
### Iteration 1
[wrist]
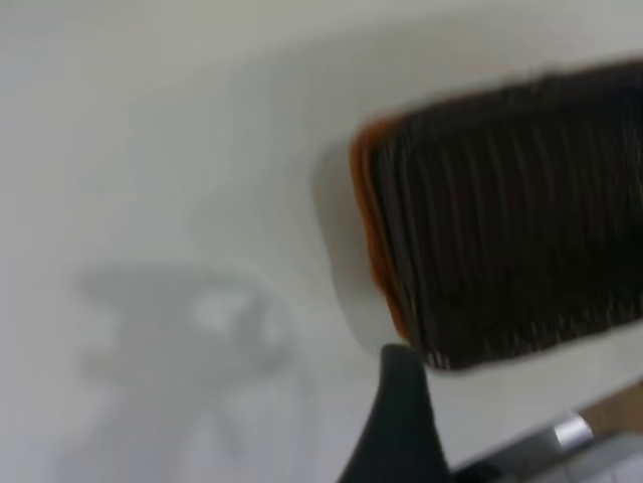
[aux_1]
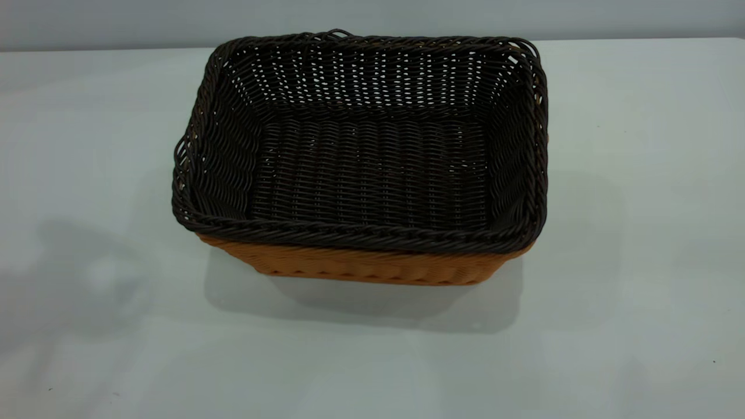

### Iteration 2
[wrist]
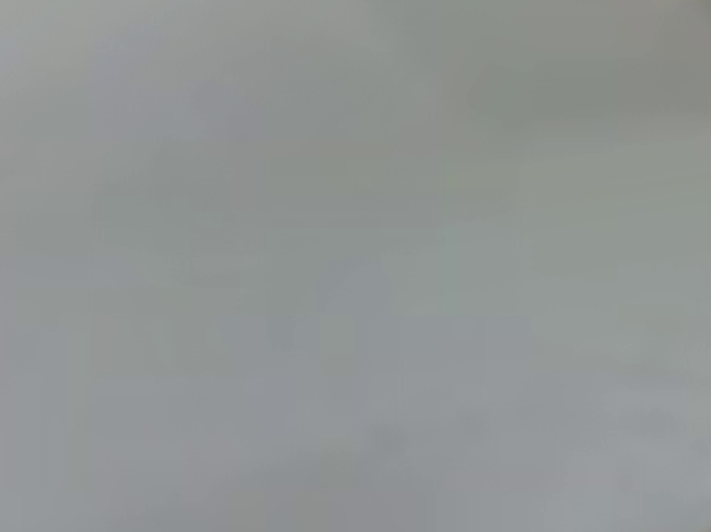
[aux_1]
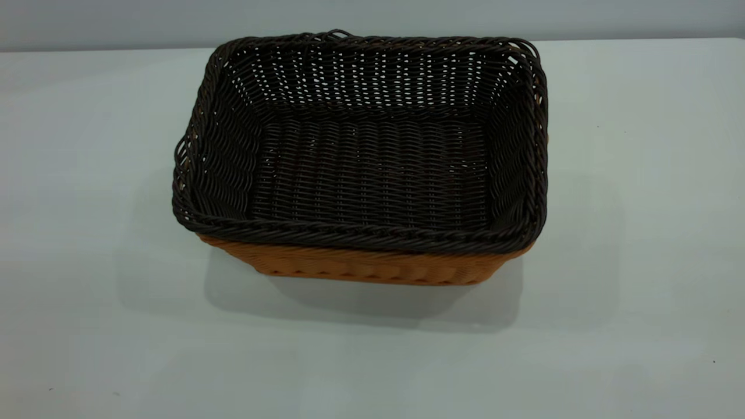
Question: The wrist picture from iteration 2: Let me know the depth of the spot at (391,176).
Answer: about 51.4 cm

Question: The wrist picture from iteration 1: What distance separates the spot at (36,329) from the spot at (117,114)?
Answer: about 19.4 cm

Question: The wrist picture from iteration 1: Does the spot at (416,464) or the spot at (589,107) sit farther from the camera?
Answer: the spot at (589,107)

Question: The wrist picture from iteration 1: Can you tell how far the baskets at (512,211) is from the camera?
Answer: about 49.8 cm

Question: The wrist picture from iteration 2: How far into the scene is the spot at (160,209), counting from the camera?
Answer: about 51.5 cm

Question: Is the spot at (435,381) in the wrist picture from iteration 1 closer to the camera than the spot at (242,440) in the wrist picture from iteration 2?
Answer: no

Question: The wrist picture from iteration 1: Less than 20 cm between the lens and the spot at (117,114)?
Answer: no

